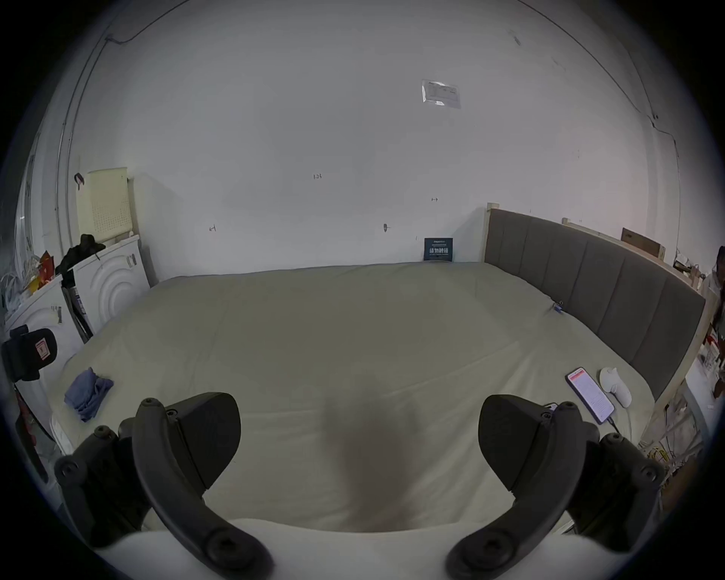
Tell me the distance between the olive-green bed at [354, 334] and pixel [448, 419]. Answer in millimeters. 314
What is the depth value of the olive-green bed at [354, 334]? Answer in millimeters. 552
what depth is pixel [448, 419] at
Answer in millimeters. 317
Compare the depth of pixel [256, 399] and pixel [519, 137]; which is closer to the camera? pixel [256, 399]
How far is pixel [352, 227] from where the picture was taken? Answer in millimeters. 1080
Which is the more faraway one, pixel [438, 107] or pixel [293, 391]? pixel [438, 107]
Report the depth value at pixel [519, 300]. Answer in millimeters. 631
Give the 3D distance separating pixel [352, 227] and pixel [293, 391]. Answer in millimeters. 879
